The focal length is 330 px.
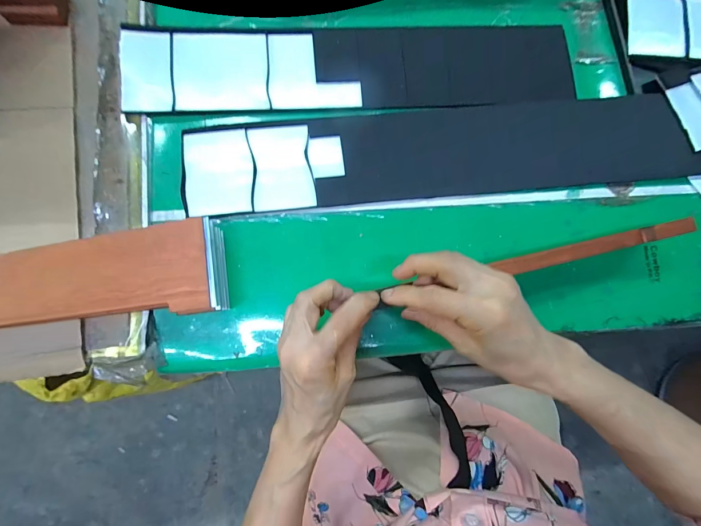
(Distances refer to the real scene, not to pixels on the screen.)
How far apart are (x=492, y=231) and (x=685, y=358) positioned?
1.51m

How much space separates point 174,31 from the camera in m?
0.35

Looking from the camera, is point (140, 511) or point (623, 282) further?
point (140, 511)

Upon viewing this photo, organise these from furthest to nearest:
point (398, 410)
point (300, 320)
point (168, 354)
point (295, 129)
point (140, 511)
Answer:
point (140, 511)
point (398, 410)
point (295, 129)
point (168, 354)
point (300, 320)

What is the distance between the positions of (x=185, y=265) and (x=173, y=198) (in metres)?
0.09

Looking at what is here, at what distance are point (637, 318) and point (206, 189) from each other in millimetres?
481

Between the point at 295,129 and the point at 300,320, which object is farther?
the point at 295,129

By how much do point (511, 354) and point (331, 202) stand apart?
21.7 cm

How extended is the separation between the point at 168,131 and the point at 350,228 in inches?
8.34

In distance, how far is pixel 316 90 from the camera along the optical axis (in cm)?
35.5

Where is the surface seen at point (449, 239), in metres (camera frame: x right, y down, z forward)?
(0.105, -0.025, 0.348)

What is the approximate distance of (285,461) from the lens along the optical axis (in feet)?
0.81

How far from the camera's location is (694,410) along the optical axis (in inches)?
50.34

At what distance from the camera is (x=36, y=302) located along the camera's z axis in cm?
26.0

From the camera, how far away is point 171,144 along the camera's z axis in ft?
1.09

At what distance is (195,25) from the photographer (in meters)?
0.35

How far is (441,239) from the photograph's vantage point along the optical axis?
1.140ft

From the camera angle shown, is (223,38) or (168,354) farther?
(223,38)

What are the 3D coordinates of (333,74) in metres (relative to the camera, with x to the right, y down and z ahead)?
(-0.019, -0.207, 0.358)

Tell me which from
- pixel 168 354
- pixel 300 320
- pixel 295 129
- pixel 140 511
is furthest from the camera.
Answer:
pixel 140 511

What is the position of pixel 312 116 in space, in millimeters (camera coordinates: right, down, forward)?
(-41, -157, 350)

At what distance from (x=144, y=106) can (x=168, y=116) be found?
0.082 feet

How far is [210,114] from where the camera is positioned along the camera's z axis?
1.121 ft
